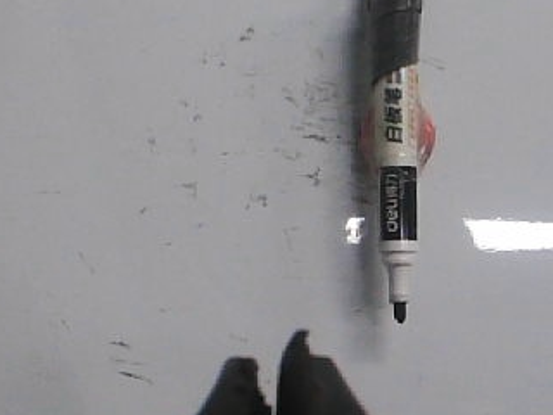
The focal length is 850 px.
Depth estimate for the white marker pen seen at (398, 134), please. I'd estimate 0.321 meters.
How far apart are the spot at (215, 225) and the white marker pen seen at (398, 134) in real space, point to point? 0.083 meters or so.
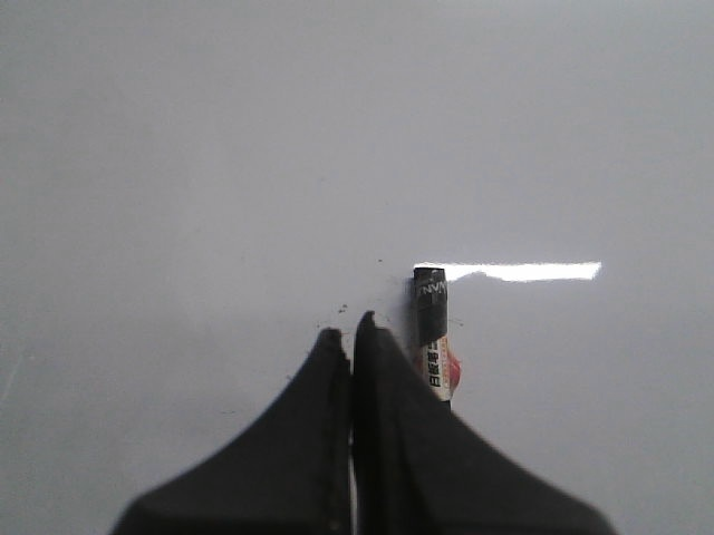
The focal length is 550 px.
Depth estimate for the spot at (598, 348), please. I'd estimate 0.364 meters.
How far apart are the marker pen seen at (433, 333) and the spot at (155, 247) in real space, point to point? 0.200 meters or so.
